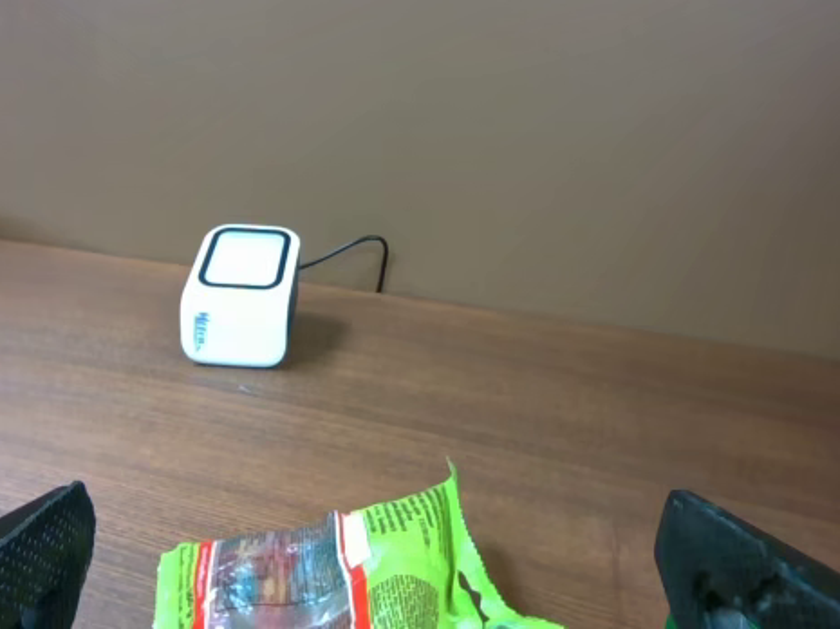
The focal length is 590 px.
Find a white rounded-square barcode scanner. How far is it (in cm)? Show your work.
Position in the image: (239, 297)
Opposite edges: (183, 291), (295, 299)
Span in the image = √((295 − 183)² + (299 − 291)²) = 112 px
True span ≈ 9.3 cm
Depth = focal length × true span / span in the image = 590 × 9.3 / 112 = 49.0 cm
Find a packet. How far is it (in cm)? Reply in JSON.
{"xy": [378, 568], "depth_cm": 26.4}
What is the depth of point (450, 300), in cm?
64.2
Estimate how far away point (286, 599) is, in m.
0.27
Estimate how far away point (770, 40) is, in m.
0.48
